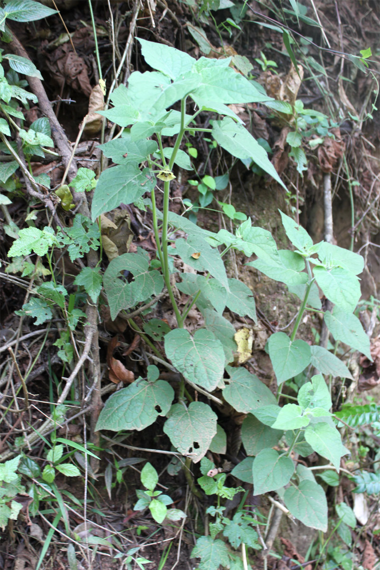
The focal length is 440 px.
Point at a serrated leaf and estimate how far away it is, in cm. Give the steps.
Location: (136, 405)
Opposite edges: (96, 424), (173, 389)
Size in the image = √((173 − 96)² + (424 − 389)²) = 85 px
Actual size ≈ 13.0 cm
Distance = focal length × actual size / size in the image = 440 × 13.0 / 85 = 67.3 cm
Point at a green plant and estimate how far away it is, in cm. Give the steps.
Location: (223, 291)
Opposite edges: (143, 40), (299, 518)
Size in the image = √((299 − 143)² + (518 − 40)²) = 503 px
Actual size ≈ 78.0 cm
Distance = focal length × actual size / size in the image = 440 × 78.0 / 503 = 68.2 cm
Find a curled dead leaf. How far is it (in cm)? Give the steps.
Location: (117, 365)
Opposite edges: (109, 341), (125, 383)
Size in the image = √((125 − 109)² + (383 − 341)²) = 45 px
Actual size ≈ 7.5 cm
Distance = focal length × actual size / size in the image = 440 × 7.5 / 45 = 73.3 cm
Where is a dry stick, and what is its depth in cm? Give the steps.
Location: (84, 210)
Opposite edges: (13, 36), (96, 438)
Size in the image = √((96 − 13)² + (438 − 36)²) = 410 px
Actual size ≈ 72.6 cm
Distance = focal length × actual size / size in the image = 440 × 72.6 / 410 = 77.9 cm
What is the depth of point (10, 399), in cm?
70.1
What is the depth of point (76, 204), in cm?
74.3
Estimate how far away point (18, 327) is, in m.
0.733
